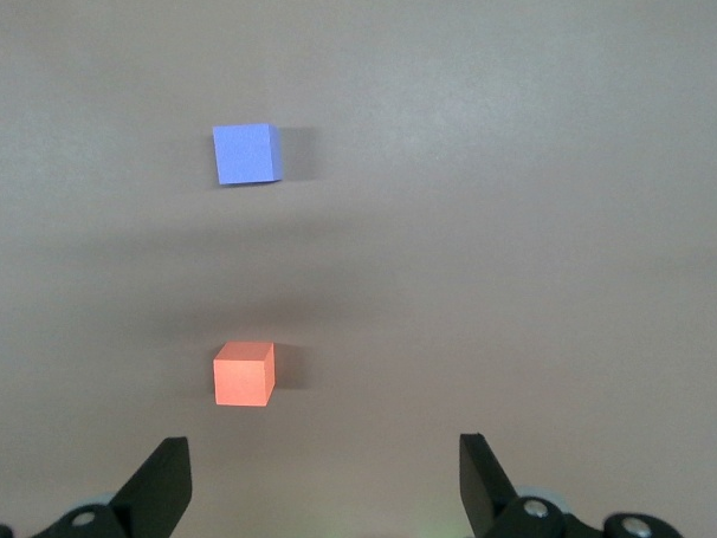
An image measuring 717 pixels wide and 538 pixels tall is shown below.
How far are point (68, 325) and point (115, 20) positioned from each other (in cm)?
38.2

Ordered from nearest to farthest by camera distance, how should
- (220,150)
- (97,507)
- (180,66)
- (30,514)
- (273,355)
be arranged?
(97,507)
(220,150)
(180,66)
(273,355)
(30,514)

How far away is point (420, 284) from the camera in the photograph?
1.896ft

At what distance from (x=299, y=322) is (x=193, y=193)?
0.680 feet

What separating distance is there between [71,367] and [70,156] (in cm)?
28.1

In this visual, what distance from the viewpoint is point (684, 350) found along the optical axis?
1.948 ft

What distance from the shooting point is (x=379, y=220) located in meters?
0.559

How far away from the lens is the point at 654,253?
564 millimetres

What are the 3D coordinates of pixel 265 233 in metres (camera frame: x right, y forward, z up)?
(-0.115, 0.565, 0.044)

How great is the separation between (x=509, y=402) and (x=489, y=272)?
0.186m

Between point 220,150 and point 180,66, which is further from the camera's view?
point 180,66

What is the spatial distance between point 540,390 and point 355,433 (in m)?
0.257

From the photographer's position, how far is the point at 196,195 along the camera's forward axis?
0.556 metres

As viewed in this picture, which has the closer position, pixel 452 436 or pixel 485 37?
pixel 485 37

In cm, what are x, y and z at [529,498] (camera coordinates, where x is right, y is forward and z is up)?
(4.1, 10.8, -5.5)

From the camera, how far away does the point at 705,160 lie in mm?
536

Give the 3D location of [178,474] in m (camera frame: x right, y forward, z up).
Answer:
(-0.056, 0.140, -0.064)

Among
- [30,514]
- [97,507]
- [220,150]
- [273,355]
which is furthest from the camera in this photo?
[30,514]

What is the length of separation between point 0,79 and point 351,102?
0.408m

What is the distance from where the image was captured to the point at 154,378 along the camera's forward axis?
0.616 meters

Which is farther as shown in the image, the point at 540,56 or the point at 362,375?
the point at 362,375

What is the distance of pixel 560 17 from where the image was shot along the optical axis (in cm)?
50.2

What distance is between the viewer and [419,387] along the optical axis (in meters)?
0.613
